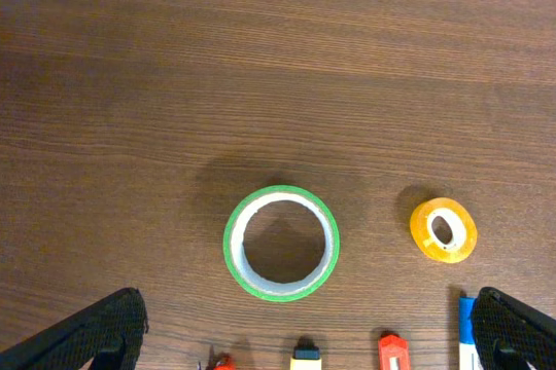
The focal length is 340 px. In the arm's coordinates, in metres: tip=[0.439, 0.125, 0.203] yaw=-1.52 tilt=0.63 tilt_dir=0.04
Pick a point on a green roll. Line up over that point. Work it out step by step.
Green roll: pixel (281, 244)
Spot straight below the gripper: (308, 264)
Gap right in the picture ≈ -0.025 m
Gap up in the picture ≈ 0.018 m
Picture right, in the arm's axes = (cos(yaw), sin(yaw)) = (cos(-1.52), sin(-1.52)) = (0.051, -0.999)
Picture up, in the arm's axes = (-sin(yaw), cos(yaw)) = (0.999, 0.051)
Move = gap right * picture right + gap up * picture up = -0.025 * (0.051, -0.999) + 0.018 * (0.999, 0.051) = (0.017, 0.026) m
Goal = tip + move = (0.439, 0.125) + (0.017, 0.026) = (0.456, 0.151) m
Distance to move = sqrt(0.017^2 + 0.026^2) = 0.031 m
Already lined up (within 0.02 m)? 0.031 >= 0.02, so no
